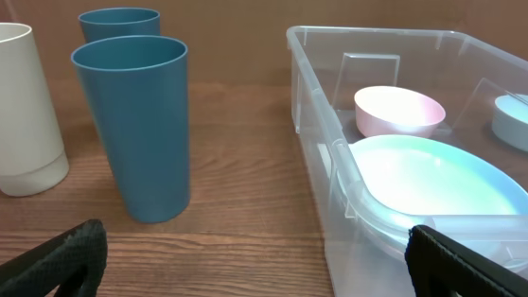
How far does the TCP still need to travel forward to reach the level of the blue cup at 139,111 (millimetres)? 141 millimetres
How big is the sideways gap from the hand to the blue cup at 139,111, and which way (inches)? left: 3.5 inches
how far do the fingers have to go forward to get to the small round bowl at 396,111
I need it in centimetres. 33.2 centimetres
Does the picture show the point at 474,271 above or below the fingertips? below
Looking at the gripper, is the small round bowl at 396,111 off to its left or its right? right
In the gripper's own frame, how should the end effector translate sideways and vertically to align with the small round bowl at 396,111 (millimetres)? right: 193 millimetres, then down: 98 millimetres
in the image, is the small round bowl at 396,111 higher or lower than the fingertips higher
